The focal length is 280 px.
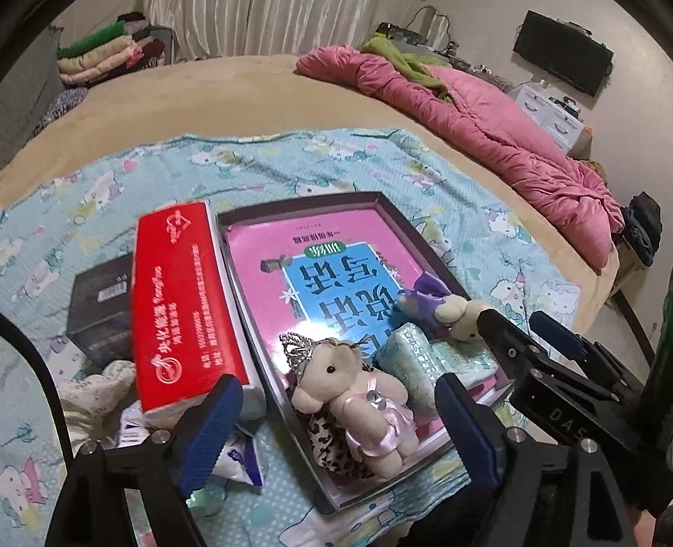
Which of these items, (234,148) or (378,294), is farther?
(234,148)

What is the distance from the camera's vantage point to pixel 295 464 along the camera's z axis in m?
0.180

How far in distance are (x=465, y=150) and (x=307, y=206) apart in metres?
0.579

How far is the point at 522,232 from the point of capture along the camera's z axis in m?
0.455

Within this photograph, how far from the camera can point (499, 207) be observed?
48.7 cm

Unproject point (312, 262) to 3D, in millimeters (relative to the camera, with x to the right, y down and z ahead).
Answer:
(-26, -12, 309)

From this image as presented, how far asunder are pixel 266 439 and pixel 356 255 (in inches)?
8.67

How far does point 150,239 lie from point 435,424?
29.1 cm

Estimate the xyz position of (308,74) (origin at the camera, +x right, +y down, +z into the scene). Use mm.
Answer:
(-114, -798, 922)

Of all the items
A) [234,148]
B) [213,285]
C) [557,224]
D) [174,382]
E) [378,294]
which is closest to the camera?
[174,382]

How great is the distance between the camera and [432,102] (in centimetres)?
71.4

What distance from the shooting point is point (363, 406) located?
0.149 m

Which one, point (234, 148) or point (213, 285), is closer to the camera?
point (213, 285)

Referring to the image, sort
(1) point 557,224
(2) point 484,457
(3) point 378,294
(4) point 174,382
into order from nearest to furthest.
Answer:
(2) point 484,457 → (4) point 174,382 → (3) point 378,294 → (1) point 557,224

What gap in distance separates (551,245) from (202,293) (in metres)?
0.640

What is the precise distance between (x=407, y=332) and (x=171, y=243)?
0.649ft

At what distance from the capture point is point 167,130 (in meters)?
0.479

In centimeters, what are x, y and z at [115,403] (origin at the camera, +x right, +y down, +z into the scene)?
(-17.2, 9.5, 15.1)

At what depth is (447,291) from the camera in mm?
252

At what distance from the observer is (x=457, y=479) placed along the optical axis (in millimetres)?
196

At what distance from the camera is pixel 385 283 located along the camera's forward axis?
311 millimetres

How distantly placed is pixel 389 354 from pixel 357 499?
0.116 m

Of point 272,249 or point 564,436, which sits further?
point 272,249
